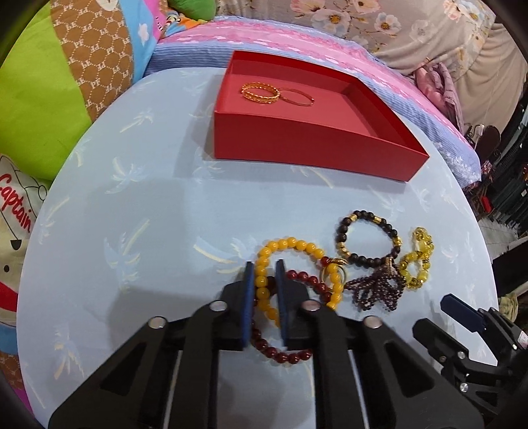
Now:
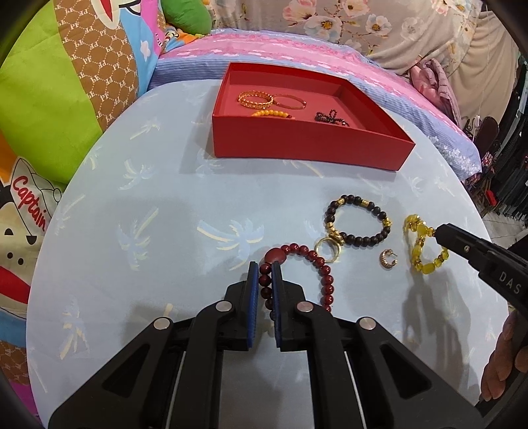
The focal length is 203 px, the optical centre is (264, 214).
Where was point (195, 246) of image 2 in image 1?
[191, 267]
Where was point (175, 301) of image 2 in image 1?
hidden
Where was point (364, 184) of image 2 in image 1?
[375, 197]
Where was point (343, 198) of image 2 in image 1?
[356, 214]
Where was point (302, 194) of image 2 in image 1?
[311, 207]
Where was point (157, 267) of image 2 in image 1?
[150, 290]
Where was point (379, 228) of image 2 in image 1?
[389, 247]
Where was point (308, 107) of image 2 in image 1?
[315, 104]
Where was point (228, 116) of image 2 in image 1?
[232, 114]
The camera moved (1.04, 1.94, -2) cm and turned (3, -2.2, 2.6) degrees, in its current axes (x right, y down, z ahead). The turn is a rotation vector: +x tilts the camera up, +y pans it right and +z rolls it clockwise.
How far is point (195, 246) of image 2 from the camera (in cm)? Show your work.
Match in image 1: (191, 267)
Lens distortion: small
Without the rotation = (191, 267) rotated by (-3, 2.2, -2.6) degrees = (201, 281)
Parallax in y = 281 - 246 = 35 px
Pixels from centre = 281 - 214 = 67 px
Depth = (focal length * move down - pixels from centre * move ahead) / parallax = (203 * 1.94 - 67 * (-2)) / 35 = (393.82 - (-134)) / 35 = 527.82 / 35 = 15.1 cm
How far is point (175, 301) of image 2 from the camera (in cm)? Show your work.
Match in image 1: hidden, so can't triangulate
Depth ~ 11.8 cm
